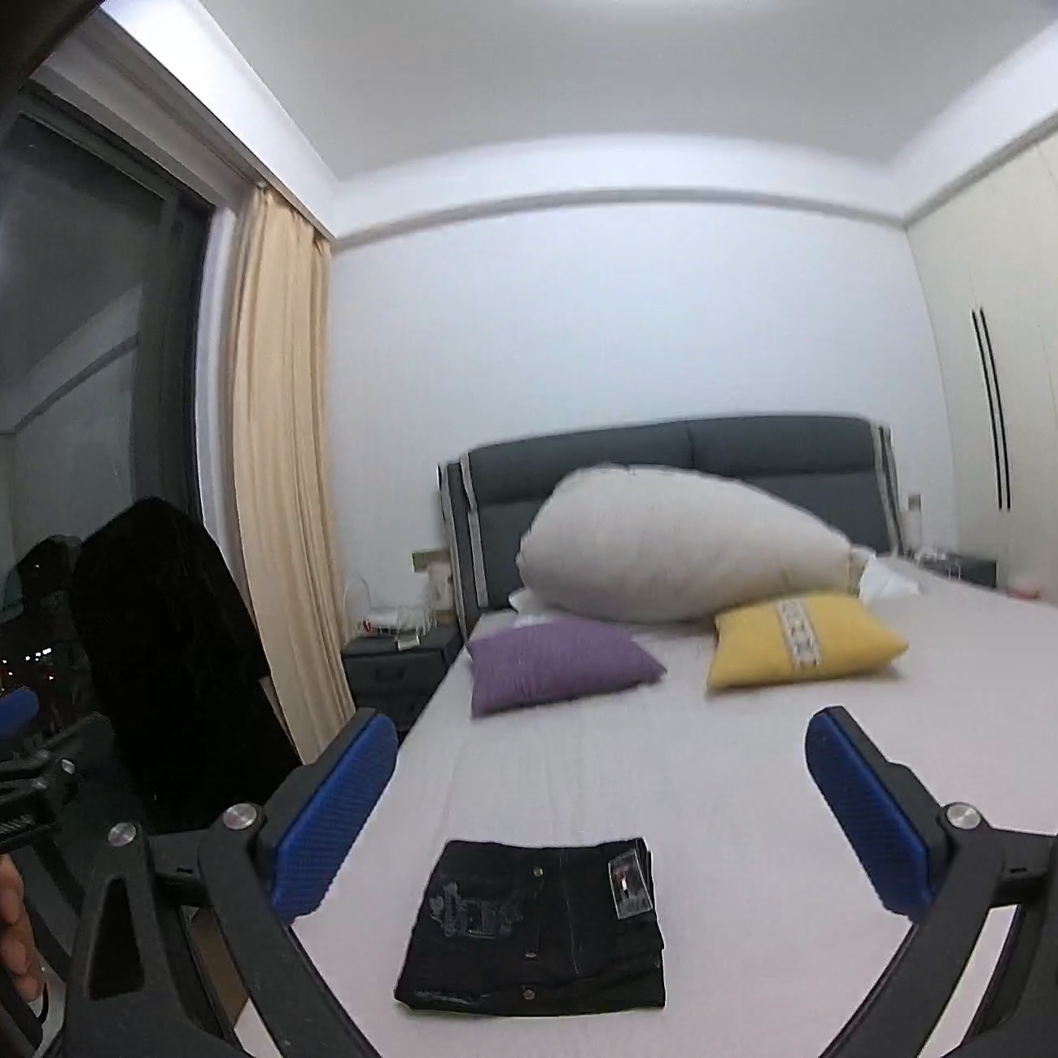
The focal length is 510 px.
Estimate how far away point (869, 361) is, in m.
2.268
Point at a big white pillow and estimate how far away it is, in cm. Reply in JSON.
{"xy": [680, 546], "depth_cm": 146.1}
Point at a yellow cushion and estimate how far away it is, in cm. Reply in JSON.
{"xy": [802, 644], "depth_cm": 103.0}
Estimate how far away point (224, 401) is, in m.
1.363
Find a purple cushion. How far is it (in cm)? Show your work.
Location: (558, 664)
Opposite edges: (473, 675), (638, 646)
Size in pixels = sqrt((638 - 473)^2 + (675 - 646)^2) = 168 px
Real size ≈ 40.2 cm
Distance = focal length * real size / size in pixels = 510 * 40.2 / 168 = 122.0 cm
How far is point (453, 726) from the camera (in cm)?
103.6
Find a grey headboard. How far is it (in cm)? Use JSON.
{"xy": [680, 448], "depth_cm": 212.5}
